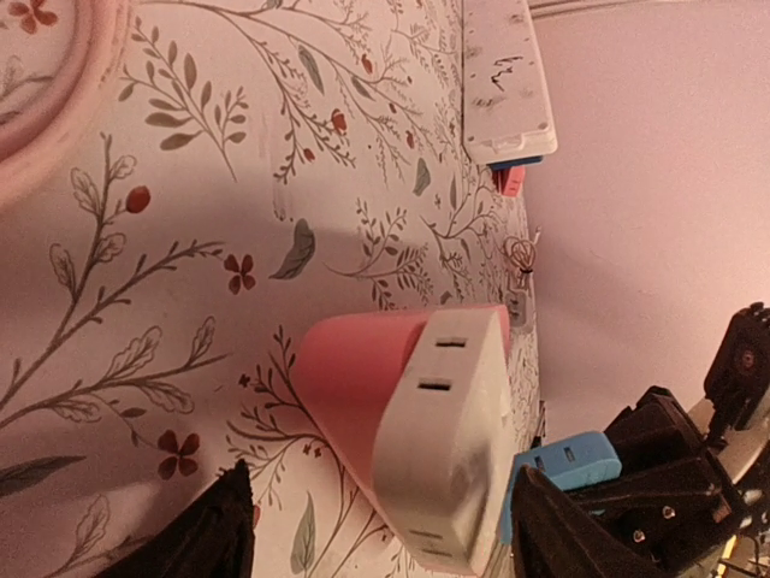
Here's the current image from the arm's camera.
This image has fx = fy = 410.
Q1. Would a camera move just long enough to touch the light blue plug at (581, 460) be too short to touch the white power strip at (507, 102)? Return JSON.
A1. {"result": "yes"}

Q2. Is it true that the light blue plug at (581, 460) is anywhere but the left half of the image? Return JSON.
A2. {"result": "yes"}

Q3. For a loop over y counting up from 0 in top-left-origin pixel coordinates, which is reached first, the white power strip at (507, 102) or the light blue plug at (581, 460)? Return JSON.
A3. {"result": "the white power strip"}

